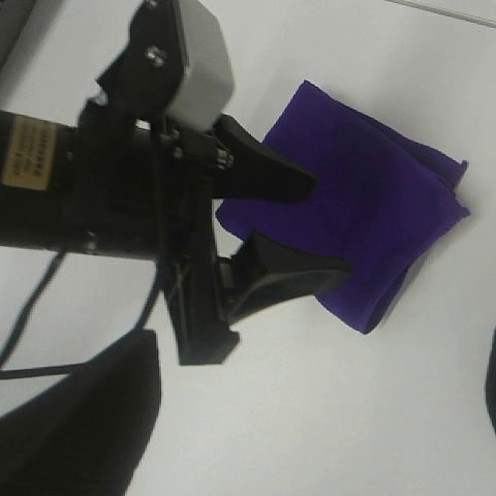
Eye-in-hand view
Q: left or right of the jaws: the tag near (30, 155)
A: Left
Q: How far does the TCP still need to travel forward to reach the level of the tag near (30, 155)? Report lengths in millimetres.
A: 108 mm
